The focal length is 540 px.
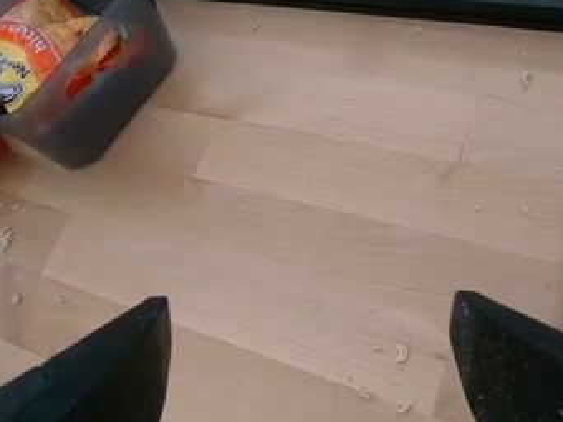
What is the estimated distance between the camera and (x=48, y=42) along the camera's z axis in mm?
389

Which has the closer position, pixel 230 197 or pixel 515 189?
pixel 515 189

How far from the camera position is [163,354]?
9.8 cm

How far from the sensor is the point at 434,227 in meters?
0.306

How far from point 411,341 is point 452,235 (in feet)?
0.209

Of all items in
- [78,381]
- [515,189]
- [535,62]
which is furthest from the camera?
[535,62]

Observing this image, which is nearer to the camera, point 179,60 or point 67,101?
point 67,101

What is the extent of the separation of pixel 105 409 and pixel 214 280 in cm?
25.3

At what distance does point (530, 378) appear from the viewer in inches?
3.12

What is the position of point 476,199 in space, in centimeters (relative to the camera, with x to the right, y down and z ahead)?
(10.9, -0.6, 30.8)

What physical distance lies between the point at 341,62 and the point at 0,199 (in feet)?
0.877

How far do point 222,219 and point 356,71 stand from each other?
5.24 inches

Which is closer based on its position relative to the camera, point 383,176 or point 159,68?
point 383,176

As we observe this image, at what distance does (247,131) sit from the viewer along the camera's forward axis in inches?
14.40

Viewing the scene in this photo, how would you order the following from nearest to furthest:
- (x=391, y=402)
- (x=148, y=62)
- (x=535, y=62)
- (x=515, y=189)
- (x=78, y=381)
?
(x=78, y=381)
(x=391, y=402)
(x=515, y=189)
(x=535, y=62)
(x=148, y=62)

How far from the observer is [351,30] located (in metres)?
0.381

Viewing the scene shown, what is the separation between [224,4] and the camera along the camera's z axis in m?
0.422

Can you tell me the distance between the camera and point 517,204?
301mm

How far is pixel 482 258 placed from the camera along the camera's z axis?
11.51 inches

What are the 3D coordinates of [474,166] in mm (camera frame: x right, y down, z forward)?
(111, -26, 317)

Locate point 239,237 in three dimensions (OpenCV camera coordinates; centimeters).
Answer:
(-2.6, 1.7, 33.3)

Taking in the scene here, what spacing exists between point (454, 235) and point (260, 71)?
0.584 feet

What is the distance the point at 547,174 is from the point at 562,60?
0.078 metres
